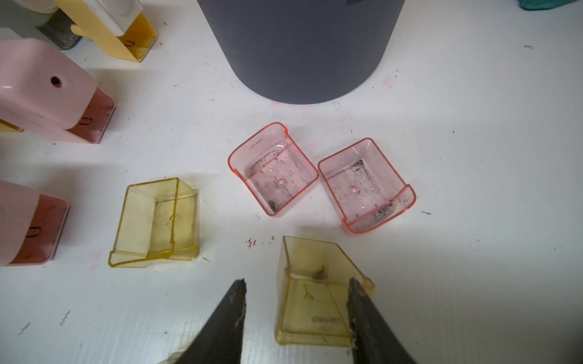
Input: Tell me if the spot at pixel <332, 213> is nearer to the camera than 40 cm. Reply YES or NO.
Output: YES
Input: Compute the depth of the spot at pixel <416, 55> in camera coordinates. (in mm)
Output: roughly 236 mm
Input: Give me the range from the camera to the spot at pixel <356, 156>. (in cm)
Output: roughly 19.1 cm
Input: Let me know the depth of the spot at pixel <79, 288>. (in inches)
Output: roughly 6.8 in
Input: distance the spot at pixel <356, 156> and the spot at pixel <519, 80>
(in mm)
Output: roughly 196 mm
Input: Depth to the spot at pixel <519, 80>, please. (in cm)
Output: roughly 21.5 cm
